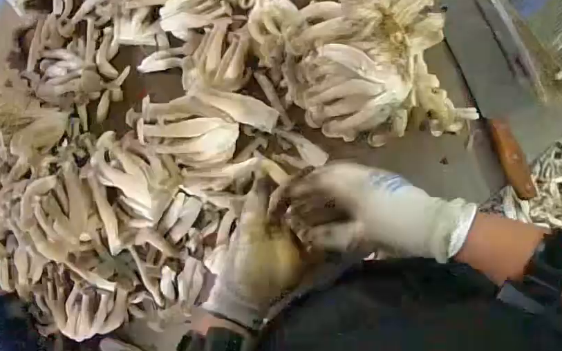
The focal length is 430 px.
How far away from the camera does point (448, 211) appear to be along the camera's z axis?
1.138 feet

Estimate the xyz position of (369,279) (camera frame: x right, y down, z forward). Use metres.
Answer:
(0.083, 0.100, 0.395)

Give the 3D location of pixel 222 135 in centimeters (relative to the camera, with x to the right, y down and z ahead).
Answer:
(-7.5, -5.0, 53.6)

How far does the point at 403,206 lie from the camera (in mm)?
347

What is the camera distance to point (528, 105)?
49.7 centimetres

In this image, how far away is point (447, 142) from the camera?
20.70 inches

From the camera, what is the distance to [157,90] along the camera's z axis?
0.600 metres

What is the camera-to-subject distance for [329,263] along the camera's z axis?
43.2cm

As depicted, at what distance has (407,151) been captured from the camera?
1.767ft

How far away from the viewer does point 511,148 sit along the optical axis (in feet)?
1.644

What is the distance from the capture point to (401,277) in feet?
1.212
